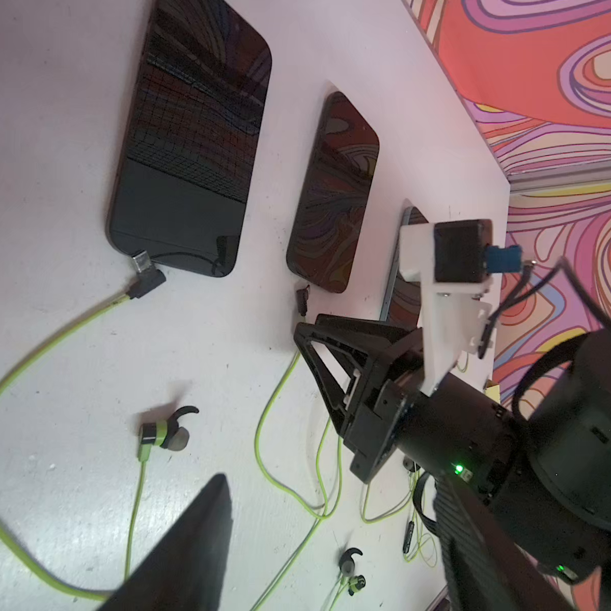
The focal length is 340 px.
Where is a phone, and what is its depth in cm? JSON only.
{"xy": [206, 62], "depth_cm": 19.3}
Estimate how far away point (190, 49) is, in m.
0.19
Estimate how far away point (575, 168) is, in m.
0.69
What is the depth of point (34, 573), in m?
0.15
